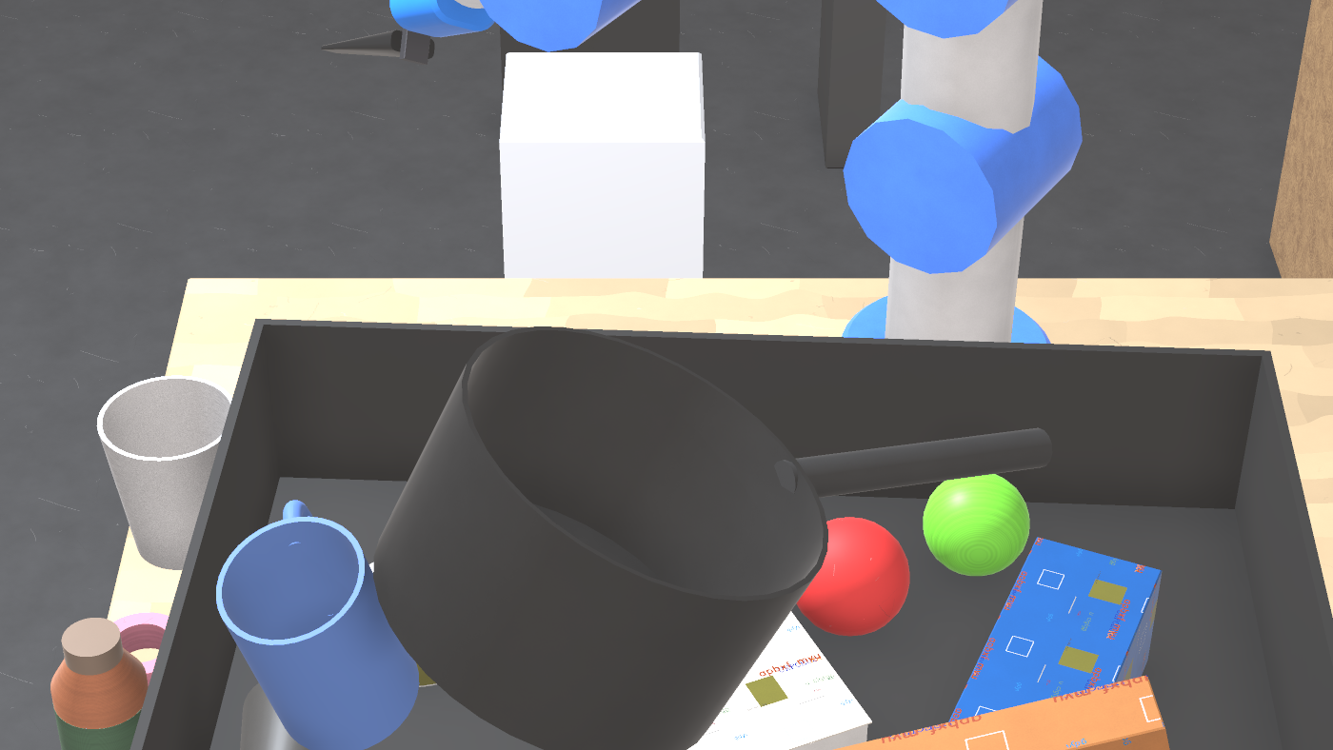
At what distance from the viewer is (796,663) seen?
1.447 m

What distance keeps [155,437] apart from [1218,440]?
2.092 feet

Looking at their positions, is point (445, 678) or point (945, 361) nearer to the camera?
point (445, 678)

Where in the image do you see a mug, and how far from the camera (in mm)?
[329, 664], 1281 mm

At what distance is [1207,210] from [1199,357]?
175.7cm

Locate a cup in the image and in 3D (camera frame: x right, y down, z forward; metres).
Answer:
[166,482], at (-0.288, 0.062, 1.503)

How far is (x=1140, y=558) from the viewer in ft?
5.137

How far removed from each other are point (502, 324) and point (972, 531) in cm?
39.7

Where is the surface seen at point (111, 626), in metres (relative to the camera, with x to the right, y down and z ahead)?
(-0.289, 0.131, 1.364)

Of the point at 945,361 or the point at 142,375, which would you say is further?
the point at 142,375

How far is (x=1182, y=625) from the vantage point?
4.982ft

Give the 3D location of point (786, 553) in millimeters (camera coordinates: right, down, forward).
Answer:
(61, 91, 1333)

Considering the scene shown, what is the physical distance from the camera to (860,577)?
4.809 feet

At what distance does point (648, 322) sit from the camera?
5.773ft

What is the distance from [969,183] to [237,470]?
455 mm

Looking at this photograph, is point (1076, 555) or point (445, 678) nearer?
point (445, 678)

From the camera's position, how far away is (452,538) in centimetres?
123.4

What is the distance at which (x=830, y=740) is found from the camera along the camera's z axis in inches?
55.46

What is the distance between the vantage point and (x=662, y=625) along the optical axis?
121.2cm
